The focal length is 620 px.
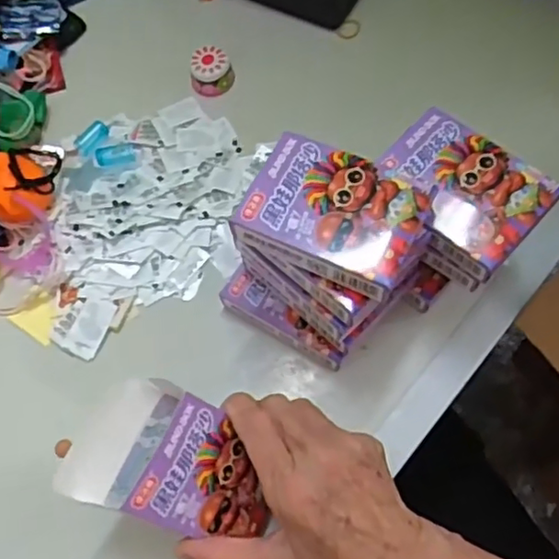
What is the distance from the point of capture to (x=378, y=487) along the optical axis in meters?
0.320

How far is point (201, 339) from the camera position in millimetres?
430

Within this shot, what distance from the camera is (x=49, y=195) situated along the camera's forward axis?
46.2 cm

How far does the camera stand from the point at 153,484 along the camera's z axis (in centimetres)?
31.3

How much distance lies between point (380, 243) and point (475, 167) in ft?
0.276

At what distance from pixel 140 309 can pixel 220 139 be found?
0.485ft

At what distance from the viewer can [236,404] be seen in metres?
0.338

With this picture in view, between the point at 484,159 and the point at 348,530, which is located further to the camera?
the point at 484,159

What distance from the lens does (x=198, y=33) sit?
1.827 feet

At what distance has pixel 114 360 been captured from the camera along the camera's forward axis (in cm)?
42.5

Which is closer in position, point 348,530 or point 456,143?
point 348,530

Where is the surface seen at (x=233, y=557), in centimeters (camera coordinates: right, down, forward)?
(-2.4, 14.4, 32.4)

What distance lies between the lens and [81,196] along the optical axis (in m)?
0.465

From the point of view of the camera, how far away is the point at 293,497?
302 mm

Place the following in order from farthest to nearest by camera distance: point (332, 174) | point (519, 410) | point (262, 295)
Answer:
point (519, 410), point (262, 295), point (332, 174)

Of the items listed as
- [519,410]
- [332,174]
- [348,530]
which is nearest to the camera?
[348,530]

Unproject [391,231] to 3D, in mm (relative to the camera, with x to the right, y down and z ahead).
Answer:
(57, -25, 316)

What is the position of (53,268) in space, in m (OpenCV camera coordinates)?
(-0.161, -0.008, 0.444)

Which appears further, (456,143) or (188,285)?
(188,285)

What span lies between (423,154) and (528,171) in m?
0.058

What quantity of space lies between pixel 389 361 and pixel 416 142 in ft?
0.463

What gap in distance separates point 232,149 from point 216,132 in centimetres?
2.1

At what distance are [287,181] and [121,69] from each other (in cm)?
32.1
